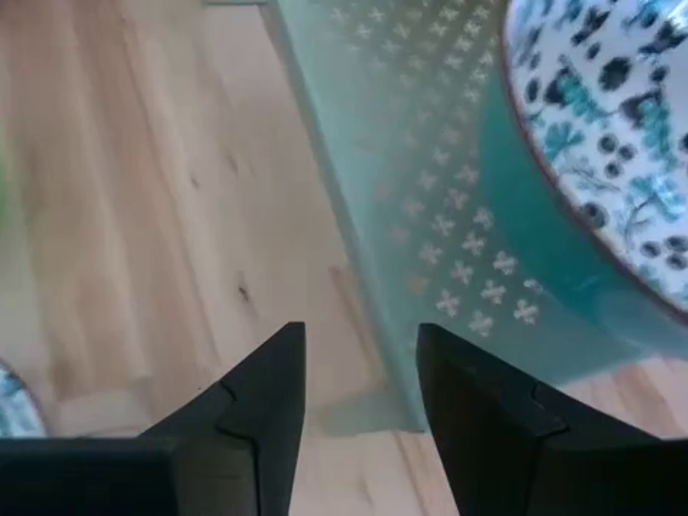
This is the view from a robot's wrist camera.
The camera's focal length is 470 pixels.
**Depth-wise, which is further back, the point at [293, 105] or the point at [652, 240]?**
the point at [293, 105]

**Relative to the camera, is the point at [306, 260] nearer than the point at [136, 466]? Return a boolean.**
false

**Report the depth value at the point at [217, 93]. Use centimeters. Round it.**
31 cm

